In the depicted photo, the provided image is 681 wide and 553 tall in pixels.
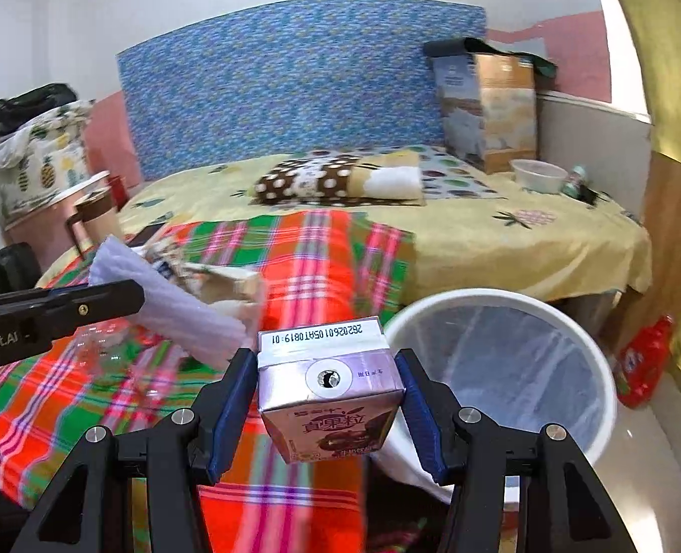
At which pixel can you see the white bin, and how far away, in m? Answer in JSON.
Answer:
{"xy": [505, 363], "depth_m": 0.336}

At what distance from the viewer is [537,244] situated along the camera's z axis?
2.017ft

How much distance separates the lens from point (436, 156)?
1.280m

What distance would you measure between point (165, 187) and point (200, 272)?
123.1cm

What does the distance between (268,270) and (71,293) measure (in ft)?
0.946

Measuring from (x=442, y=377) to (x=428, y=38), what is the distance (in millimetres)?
1534

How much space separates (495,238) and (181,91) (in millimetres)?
1534

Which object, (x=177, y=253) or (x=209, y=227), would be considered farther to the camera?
(x=209, y=227)

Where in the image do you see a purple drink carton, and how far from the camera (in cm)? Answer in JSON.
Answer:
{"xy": [329, 394], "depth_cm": 9.8}

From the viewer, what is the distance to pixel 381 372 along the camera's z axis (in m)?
0.104

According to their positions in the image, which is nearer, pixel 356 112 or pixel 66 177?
pixel 66 177

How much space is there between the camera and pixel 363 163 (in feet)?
2.768

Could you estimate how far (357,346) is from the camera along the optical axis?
11.2 cm

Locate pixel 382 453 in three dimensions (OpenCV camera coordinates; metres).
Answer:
(0.032, 0.127, 0.197)

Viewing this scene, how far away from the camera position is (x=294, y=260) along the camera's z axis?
402 mm

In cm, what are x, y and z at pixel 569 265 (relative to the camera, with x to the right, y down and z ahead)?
(57.1, -3.0, 61.9)

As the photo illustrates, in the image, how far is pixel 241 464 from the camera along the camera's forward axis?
18.0 centimetres

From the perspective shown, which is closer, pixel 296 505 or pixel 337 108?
pixel 296 505

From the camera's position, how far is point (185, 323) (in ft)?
0.641
